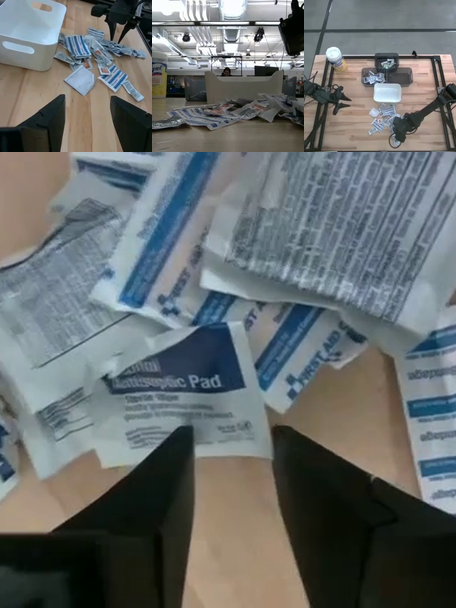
> left or right to line up w/ the antiseptic pad packet at pixel (180,399)?
left
